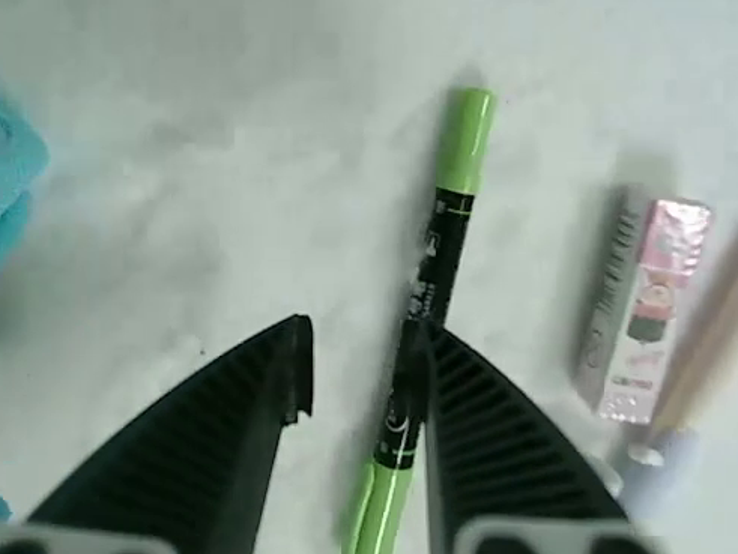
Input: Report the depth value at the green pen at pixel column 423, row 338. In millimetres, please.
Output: 132 mm
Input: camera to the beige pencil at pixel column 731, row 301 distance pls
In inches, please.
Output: 7.5 in
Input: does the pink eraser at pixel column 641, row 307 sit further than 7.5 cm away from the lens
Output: yes
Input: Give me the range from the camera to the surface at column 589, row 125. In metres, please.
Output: 0.175 m
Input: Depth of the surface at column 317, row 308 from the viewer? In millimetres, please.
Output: 179 mm
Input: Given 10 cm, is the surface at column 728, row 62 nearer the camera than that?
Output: no
